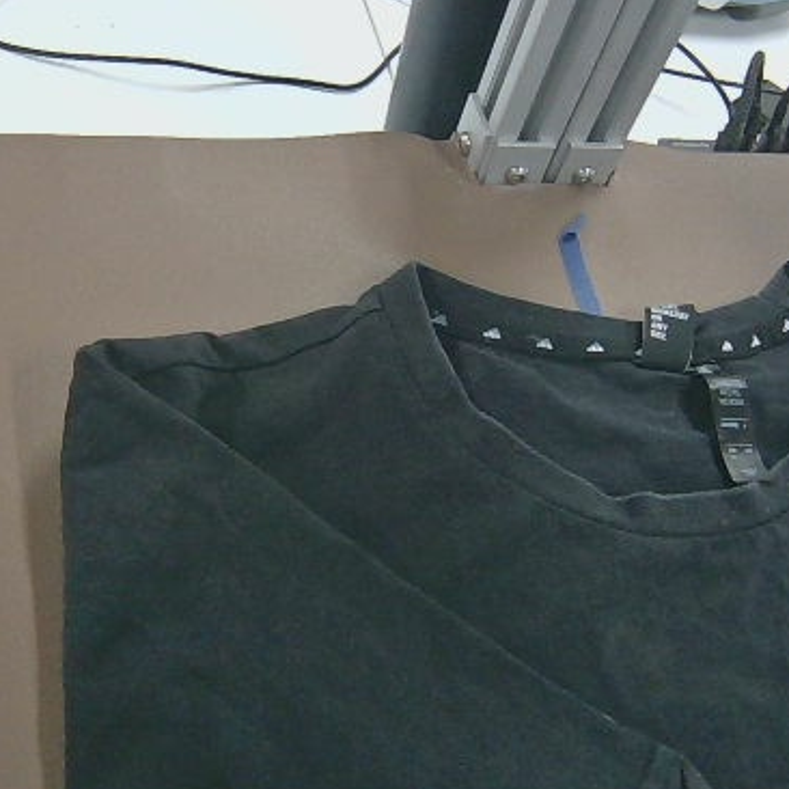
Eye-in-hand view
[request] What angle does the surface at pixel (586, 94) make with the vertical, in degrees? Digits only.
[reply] 0
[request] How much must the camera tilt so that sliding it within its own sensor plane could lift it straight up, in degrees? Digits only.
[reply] 52
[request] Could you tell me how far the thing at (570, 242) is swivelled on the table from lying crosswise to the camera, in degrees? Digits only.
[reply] 86
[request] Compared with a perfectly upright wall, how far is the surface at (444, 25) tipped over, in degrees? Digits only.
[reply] 3
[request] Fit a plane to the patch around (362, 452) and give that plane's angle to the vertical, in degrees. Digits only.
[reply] 85
